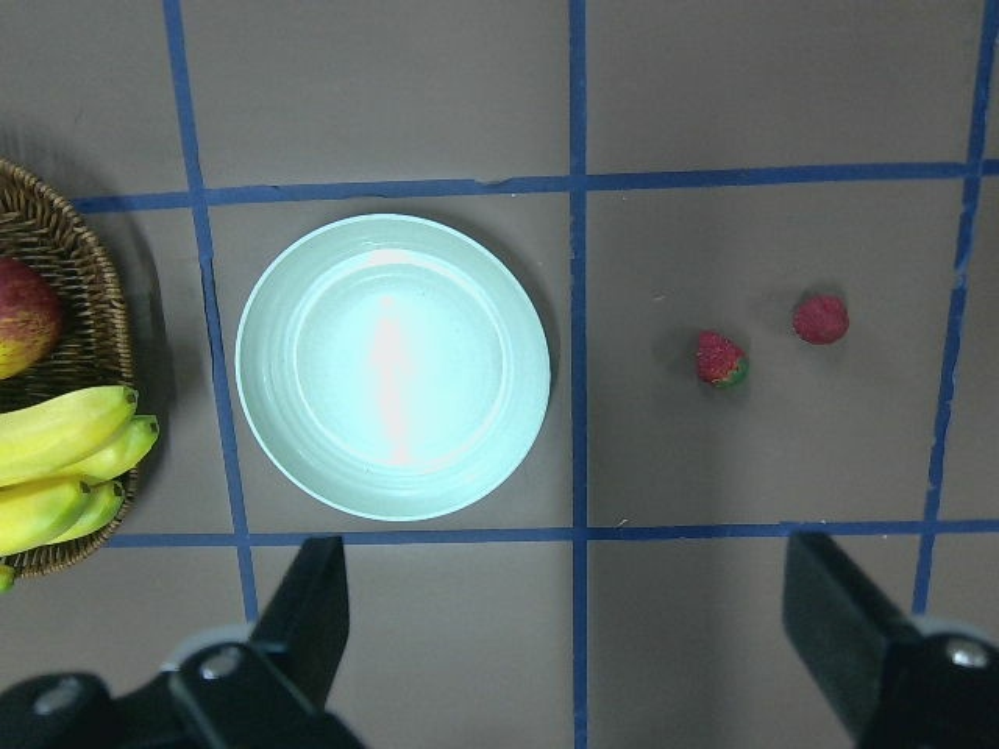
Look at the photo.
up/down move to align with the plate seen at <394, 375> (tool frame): 0.028 m down.
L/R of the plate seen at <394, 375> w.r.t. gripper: Left.
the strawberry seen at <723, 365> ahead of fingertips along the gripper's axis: 0.292 m.
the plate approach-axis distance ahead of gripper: 0.314 m.
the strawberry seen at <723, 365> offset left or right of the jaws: 0.111 m to the right.
